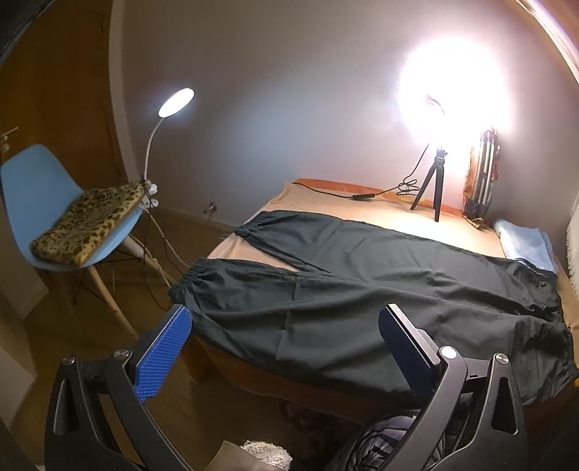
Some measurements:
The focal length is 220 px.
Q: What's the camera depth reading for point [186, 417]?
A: 42.7 cm
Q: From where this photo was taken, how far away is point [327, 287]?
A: 34.1 cm
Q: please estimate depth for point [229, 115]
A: 75.3 cm
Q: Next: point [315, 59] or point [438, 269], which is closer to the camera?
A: point [438, 269]
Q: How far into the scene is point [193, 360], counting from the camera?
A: 47.0 cm
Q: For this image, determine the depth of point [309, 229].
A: 49.6 cm
